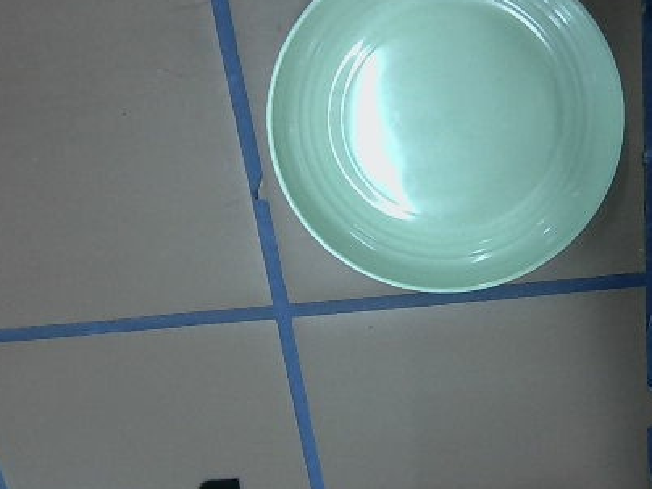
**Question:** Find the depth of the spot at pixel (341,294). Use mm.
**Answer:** 490 mm or so.

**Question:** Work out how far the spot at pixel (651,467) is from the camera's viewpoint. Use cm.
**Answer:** It's roughly 50 cm from the lens.

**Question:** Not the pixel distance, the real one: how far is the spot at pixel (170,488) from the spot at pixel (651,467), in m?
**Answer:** It comes to 0.35 m.

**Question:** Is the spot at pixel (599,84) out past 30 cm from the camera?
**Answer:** Yes

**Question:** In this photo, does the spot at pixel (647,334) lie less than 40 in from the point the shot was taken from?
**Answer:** Yes

